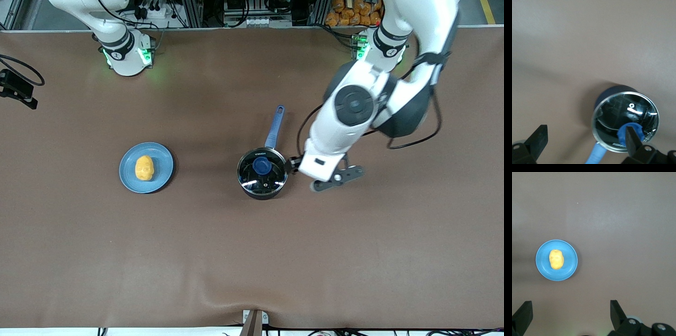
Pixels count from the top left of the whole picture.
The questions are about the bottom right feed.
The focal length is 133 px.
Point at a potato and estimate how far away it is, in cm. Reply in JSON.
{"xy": [557, 259], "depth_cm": 57.9}
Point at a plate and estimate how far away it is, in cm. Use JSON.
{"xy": [569, 269], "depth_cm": 63.6}
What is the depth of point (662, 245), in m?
0.622
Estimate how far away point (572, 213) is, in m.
0.608
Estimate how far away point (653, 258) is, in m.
0.631
